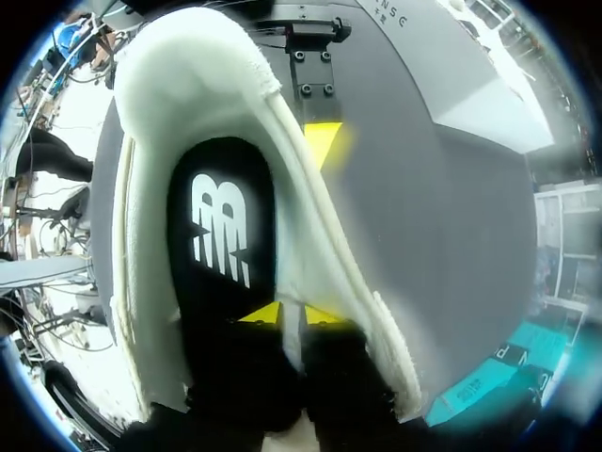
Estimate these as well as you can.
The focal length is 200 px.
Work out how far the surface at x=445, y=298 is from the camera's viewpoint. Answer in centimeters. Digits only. 14
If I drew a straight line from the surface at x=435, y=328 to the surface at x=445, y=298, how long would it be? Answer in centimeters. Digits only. 3
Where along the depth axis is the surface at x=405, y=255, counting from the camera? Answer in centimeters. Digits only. 14
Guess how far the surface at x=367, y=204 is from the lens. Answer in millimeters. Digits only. 138
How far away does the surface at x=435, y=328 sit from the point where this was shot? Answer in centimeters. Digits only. 14
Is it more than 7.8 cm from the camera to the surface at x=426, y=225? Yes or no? yes
